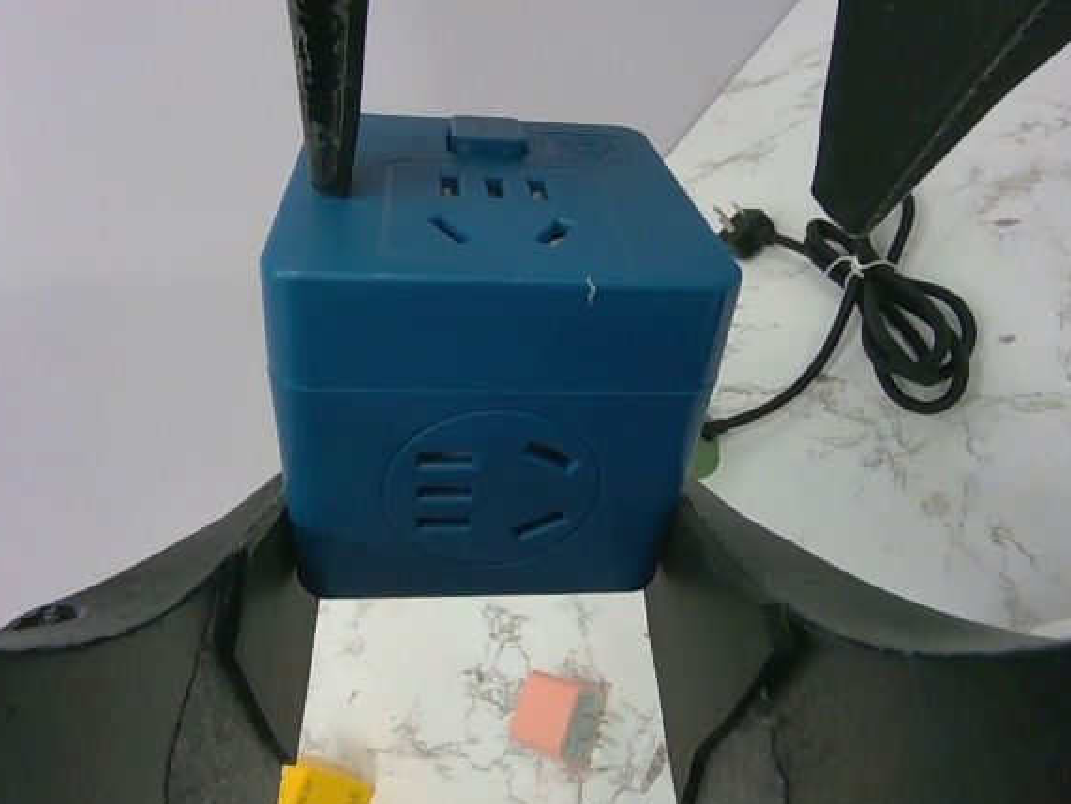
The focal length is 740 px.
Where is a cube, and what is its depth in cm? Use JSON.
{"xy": [488, 379], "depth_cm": 9.3}
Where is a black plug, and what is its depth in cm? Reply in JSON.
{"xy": [742, 228], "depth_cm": 53.4}
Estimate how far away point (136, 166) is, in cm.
55.1
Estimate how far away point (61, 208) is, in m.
0.54
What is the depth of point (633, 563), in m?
0.12
